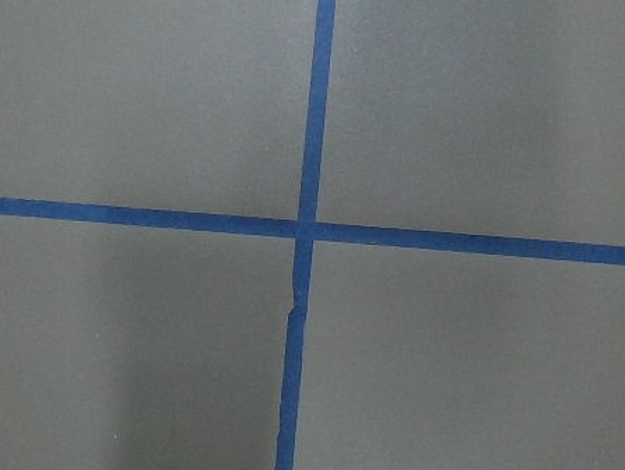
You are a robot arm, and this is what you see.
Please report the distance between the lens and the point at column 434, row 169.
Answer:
around 36.0 centimetres
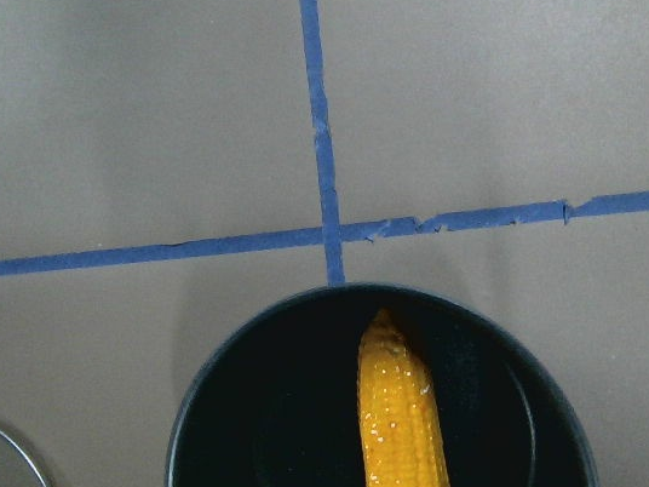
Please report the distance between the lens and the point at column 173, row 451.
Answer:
around 24.1 centimetres
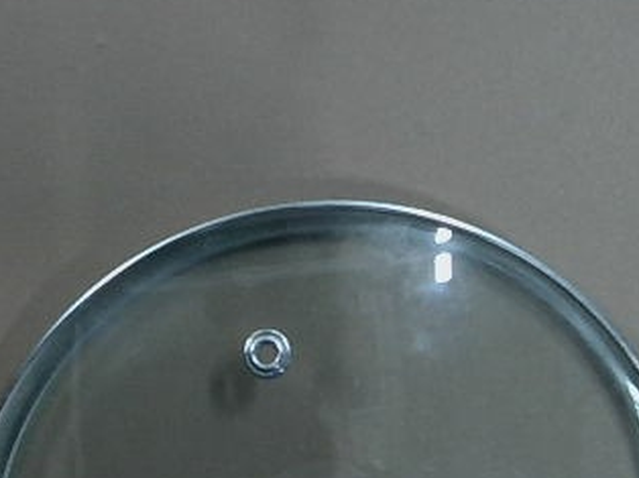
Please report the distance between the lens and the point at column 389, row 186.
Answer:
around 22.9 centimetres
